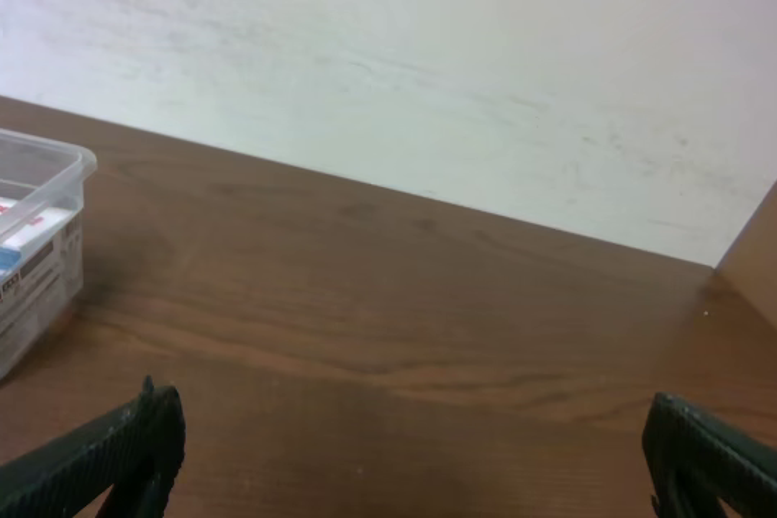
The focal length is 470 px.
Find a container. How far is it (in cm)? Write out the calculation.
Position in the image: (22, 171)
Opposite edges: (26, 135), (26, 351)
Apparent size = 351 − 135 = 216 px
Physical size ≈ 13.7 cm
Depth = focal length × physical size ÷ apparent size = 470 × 13.7 ÷ 216 = 29.8 cm
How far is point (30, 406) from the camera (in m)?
0.258
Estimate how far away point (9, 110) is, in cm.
55.8
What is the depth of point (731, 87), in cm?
56.5
